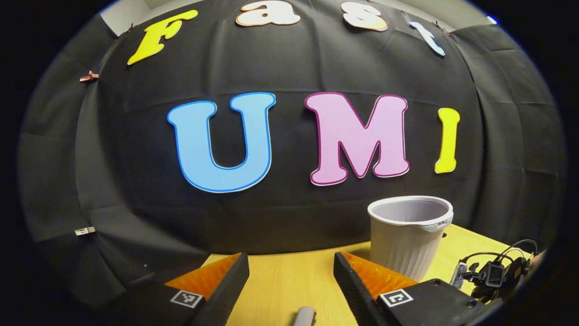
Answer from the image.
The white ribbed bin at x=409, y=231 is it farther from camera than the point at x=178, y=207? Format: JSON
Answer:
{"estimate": false}
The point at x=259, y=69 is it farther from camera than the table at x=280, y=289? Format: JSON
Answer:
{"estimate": true}
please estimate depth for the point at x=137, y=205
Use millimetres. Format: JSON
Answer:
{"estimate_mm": 446}
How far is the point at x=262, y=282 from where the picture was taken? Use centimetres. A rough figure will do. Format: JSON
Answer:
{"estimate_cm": 40}
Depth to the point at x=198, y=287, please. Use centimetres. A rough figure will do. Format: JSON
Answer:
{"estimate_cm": 7}
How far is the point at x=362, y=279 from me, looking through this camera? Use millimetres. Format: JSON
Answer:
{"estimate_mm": 82}
